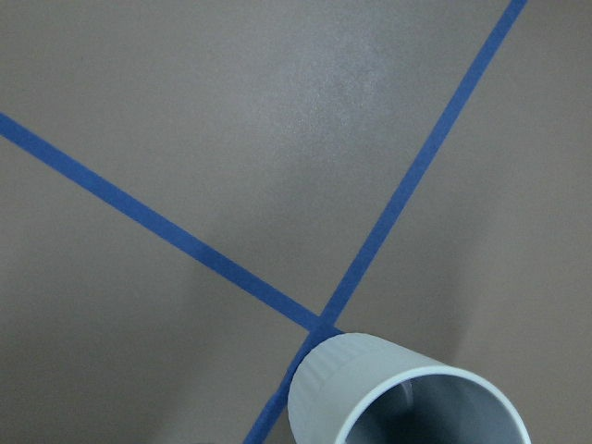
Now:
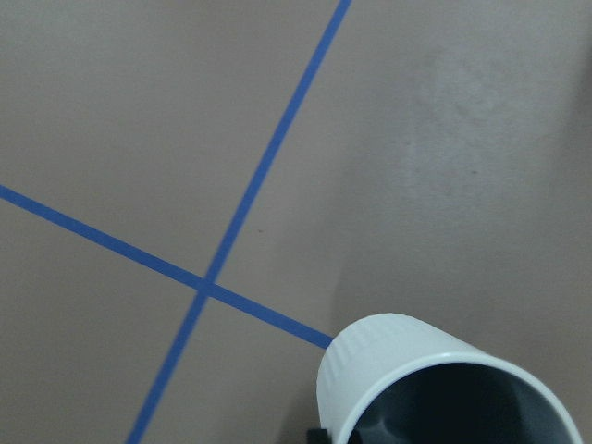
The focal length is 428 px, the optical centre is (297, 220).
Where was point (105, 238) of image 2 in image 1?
out of view
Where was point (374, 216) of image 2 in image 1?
out of view
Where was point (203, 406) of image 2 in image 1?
out of view
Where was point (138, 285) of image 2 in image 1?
out of view
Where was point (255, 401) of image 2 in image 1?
out of view
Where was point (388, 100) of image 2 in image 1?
out of view
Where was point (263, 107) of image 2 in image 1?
out of view
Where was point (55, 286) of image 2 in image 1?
out of view
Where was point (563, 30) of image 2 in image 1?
out of view
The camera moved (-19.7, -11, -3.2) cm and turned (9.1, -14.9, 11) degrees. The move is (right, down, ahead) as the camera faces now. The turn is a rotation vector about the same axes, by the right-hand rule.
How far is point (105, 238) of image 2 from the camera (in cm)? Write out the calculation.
Same point in image 1: out of view, so can't triangulate
Depth ≈ 34.5 cm
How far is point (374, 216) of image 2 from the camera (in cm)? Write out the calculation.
Same point in image 1: out of view, so can't triangulate
Depth ≈ 32.7 cm
